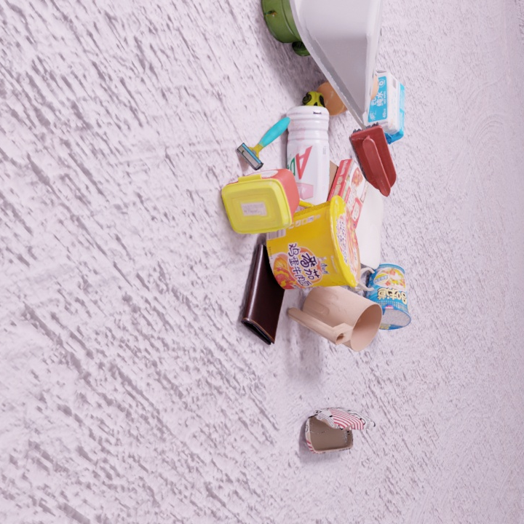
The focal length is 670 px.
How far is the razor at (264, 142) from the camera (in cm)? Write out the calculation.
Edges: (244, 159), (290, 119)
Actual size across the line of sight ≈ 9.0 cm
Apparent size = √((290 - 244)² + (159 - 119)²) = 61 px
Distance = focal length · actual size / apparent size = 670 · 9.0 / 61 = 98.9 cm
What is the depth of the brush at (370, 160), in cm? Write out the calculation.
Edges: (364, 128), (388, 196)
Actual size across the line of sight ≈ 14.1 cm
Apparent size = √((388 - 364)² + (196 - 128)²) = 72 px
Distance = focal length · actual size / apparent size = 670 · 14.1 / 72 = 131.2 cm
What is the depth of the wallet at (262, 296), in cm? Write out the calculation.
Edges: (264, 237), (246, 326)
Actual size across the line of sight ≈ 13.4 cm
Apparent size = √((264 - 246)² + (326 - 237)²) = 91 px
Distance = focal length · actual size / apparent size = 670 · 13.4 / 91 = 98.7 cm
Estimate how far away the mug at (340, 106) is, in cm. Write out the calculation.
Edges: (323, 101), (377, 76)
Actual size across the line of sight ≈ 10.6 cm
Apparent size = √((377 - 323)² + (101 - 76)²) = 60 px
Distance = focal length · actual size / apparent size = 670 · 10.6 / 60 = 118.4 cm
